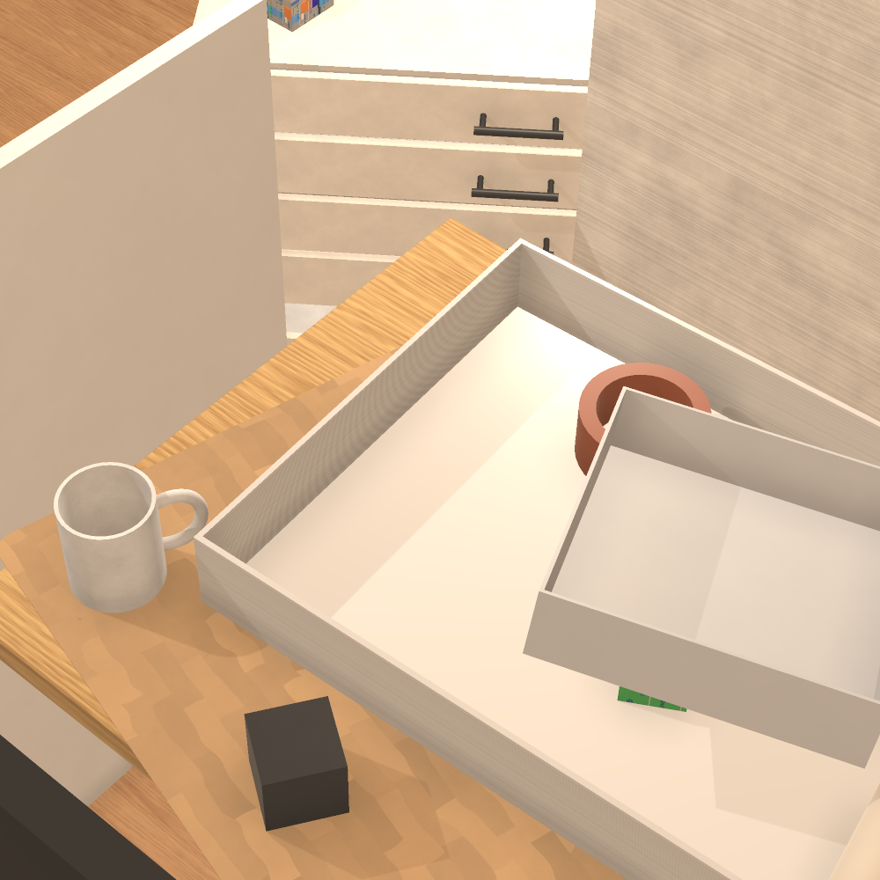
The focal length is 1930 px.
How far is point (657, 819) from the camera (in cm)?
130.2
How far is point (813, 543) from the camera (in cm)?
140.3
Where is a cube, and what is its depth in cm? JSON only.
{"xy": [297, 763], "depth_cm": 126.3}
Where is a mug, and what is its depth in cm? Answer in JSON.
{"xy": [128, 554], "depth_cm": 137.0}
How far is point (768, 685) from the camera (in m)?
1.222
